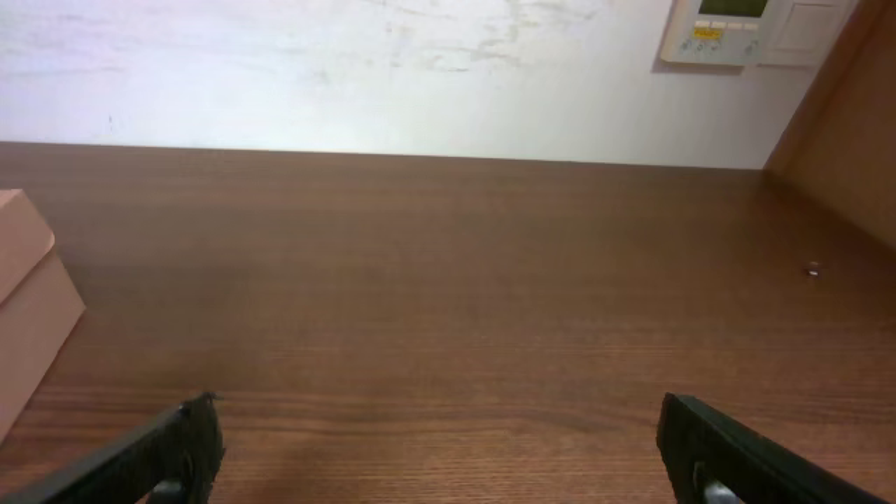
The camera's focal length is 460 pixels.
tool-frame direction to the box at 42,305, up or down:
down
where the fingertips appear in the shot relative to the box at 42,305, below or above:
below
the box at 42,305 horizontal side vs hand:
left
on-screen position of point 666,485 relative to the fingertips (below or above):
below
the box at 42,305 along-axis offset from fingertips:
174 mm
